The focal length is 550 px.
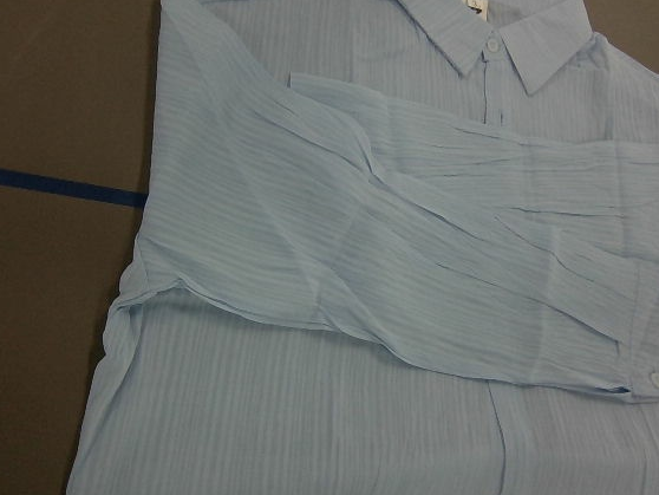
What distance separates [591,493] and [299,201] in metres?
0.293

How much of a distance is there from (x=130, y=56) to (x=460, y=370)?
0.315 metres

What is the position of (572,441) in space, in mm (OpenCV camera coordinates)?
(175, 140, 402)

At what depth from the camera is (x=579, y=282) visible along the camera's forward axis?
0.440m

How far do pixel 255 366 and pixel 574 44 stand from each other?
40.1 cm

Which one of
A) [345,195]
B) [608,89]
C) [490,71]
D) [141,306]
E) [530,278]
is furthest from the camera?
[608,89]

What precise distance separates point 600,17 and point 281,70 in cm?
33.3

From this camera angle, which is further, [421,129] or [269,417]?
[421,129]

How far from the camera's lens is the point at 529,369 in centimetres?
40.6

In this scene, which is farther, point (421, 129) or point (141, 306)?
point (421, 129)

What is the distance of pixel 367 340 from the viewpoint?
1.234 feet

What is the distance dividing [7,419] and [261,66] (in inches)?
10.98

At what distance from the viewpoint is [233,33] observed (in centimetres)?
39.4

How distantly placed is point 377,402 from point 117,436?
0.162m

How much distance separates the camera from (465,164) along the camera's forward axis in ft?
1.425

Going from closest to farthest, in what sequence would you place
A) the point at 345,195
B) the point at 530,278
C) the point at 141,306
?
the point at 141,306 < the point at 345,195 < the point at 530,278

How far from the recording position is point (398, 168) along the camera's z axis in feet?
1.354

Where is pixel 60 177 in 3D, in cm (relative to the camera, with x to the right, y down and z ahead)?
(-16.7, -4.3, 33.6)

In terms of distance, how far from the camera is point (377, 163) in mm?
407

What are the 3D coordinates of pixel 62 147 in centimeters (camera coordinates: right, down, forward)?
(-16.8, -6.3, 34.0)

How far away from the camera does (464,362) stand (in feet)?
1.286

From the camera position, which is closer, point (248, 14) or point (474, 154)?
point (248, 14)

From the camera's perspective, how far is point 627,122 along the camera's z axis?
506mm
